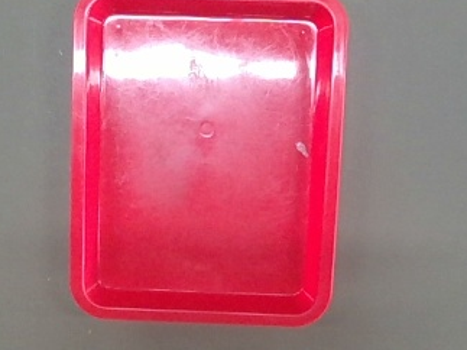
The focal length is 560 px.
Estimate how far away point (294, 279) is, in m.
0.586
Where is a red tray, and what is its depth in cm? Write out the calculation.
Position in the image: (207, 152)
Opposite edges: (72, 150), (340, 158)
Size in pixels = sqrt((340 - 72)^2 + (158 - 150)^2) = 268 px
Physical size ≈ 26.3 cm
Distance from the camera = focal length * physical size / size in pixels = 560 * 26.3 / 268 = 55.0 cm
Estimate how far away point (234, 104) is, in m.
0.571
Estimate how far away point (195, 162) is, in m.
0.577
